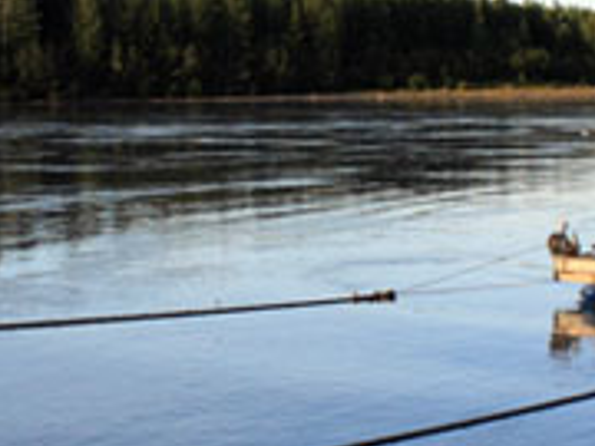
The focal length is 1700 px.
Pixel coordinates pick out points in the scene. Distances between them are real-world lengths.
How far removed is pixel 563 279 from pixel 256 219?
8.61m

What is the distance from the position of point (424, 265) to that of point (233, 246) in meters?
2.63

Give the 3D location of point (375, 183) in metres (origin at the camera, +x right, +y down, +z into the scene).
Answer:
(1.35, -0.70, 29.97)

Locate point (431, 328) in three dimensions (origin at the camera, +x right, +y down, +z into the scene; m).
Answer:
(1.01, 0.80, 13.02)

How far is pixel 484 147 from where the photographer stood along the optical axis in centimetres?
4503

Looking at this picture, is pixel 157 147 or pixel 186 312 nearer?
pixel 186 312

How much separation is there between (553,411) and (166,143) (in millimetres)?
39177

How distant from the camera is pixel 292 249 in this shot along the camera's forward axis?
61.2 ft

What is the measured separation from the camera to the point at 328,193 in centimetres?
2733

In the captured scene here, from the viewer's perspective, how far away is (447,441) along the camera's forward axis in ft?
30.1

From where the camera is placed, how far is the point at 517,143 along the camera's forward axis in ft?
155

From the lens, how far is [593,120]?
7079cm

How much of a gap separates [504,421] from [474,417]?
0.17 m

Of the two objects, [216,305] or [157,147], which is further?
[157,147]

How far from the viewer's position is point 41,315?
13.7 metres

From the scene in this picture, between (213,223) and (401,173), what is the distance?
1154 centimetres

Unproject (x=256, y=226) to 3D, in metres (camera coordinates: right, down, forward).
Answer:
(-0.52, 0.04, 21.34)

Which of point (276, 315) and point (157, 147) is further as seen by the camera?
point (157, 147)

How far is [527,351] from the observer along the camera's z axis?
39.5 feet

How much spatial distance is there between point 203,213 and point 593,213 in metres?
5.31

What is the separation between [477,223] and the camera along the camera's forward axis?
21901mm
